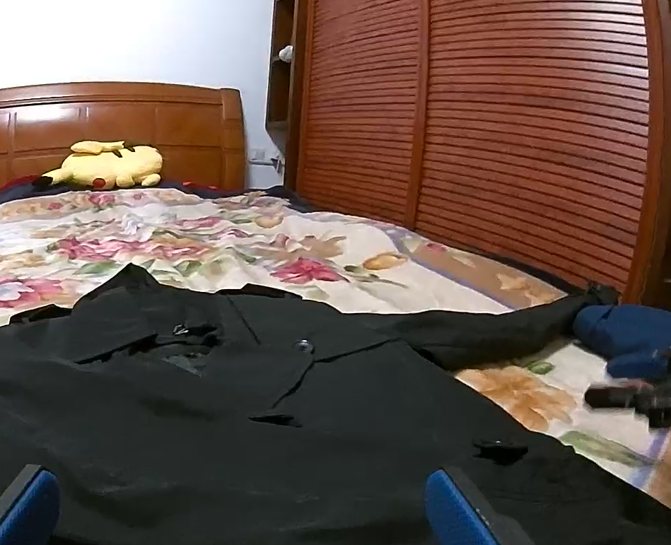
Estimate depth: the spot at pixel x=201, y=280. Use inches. 25 in
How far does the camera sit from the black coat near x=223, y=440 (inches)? 10 in
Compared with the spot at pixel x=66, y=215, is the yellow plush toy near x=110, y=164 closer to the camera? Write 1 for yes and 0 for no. 0
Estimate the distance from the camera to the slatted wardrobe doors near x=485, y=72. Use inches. 38 in
